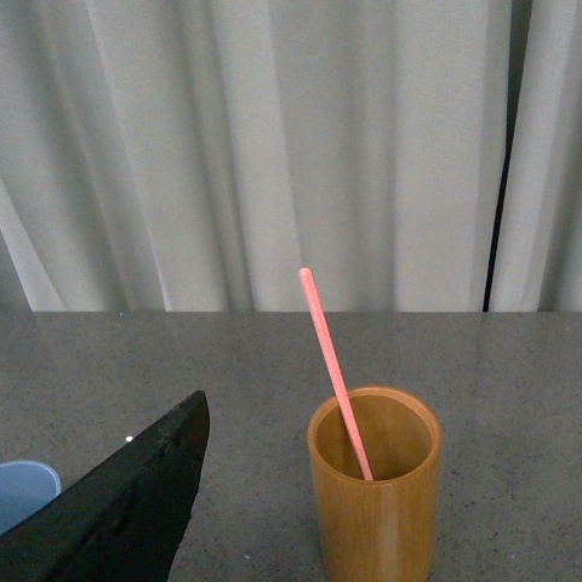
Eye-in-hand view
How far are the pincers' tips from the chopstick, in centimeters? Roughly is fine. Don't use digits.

Twenty-two centimetres

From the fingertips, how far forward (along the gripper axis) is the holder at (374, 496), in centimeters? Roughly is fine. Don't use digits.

Ten centimetres

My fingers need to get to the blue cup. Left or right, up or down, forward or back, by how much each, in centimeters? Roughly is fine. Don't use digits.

Twenty-four centimetres left, twenty centimetres down and twelve centimetres forward

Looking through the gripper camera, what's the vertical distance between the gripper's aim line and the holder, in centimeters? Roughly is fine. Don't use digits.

Sixteen centimetres down

